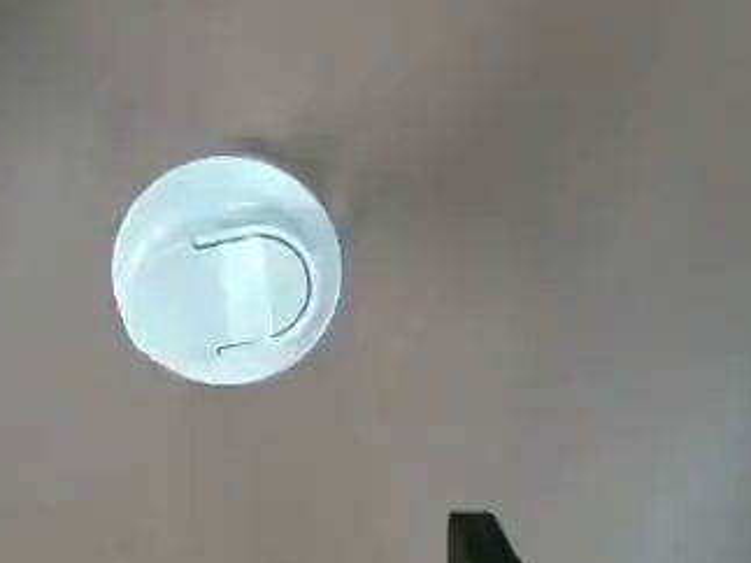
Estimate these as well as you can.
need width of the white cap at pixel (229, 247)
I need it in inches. I'd say 2.1in.
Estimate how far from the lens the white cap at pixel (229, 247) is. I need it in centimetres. Depth: 20.2cm.
